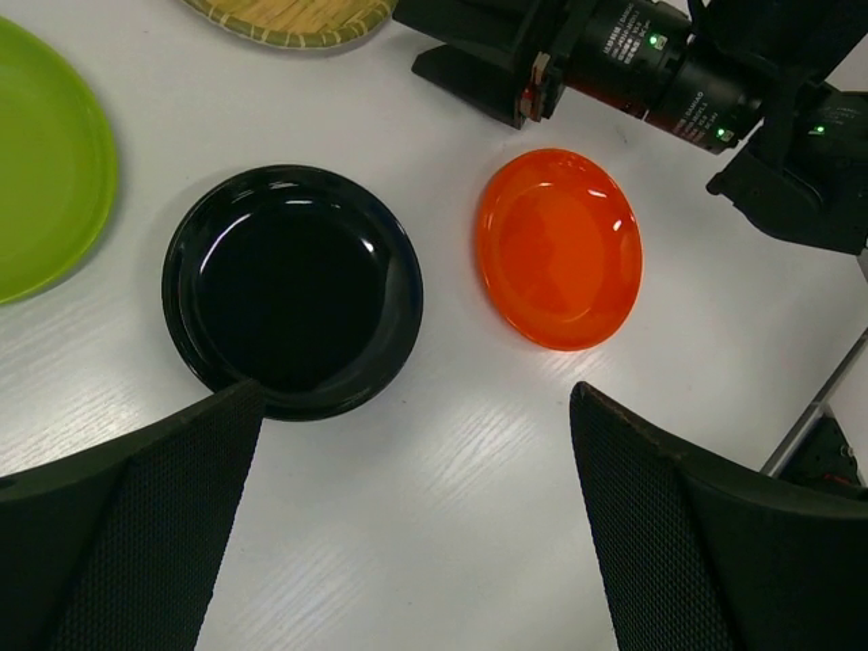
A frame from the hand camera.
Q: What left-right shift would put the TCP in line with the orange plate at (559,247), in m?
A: 0.100 metres right to line up with the orange plate at (559,247).
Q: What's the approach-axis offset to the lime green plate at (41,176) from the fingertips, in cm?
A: About 14.7 centimetres.
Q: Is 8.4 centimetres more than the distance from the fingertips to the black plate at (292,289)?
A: No.
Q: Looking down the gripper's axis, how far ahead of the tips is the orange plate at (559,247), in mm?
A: 226 millimetres.
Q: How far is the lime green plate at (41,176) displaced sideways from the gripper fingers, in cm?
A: Maybe 19.5 centimetres left.
